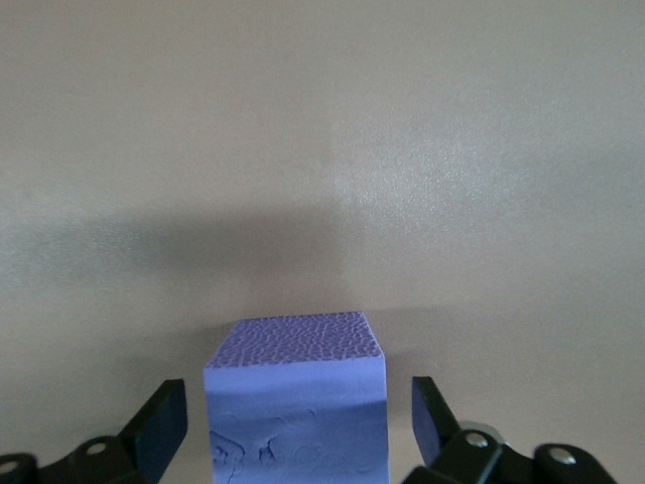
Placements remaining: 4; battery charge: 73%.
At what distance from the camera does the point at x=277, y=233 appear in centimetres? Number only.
18.5
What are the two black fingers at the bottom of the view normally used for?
They are normally used for grasping and holding objects.
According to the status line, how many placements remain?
There are 4 placements remaining.
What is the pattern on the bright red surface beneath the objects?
The surface is pale beige-grey and plain, not red.
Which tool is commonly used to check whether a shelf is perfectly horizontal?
A spirit level.
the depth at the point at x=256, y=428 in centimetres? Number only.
13.1
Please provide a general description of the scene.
A purple-blue block with a textured top stands on a plain, pale surface with a slight sheen. Two black gripper fingers with visible metal fasteners enter from the lower left and lower right. Soft shadows fall across the surface behind the block.
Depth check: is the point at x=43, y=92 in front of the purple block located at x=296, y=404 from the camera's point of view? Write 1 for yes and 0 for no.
0
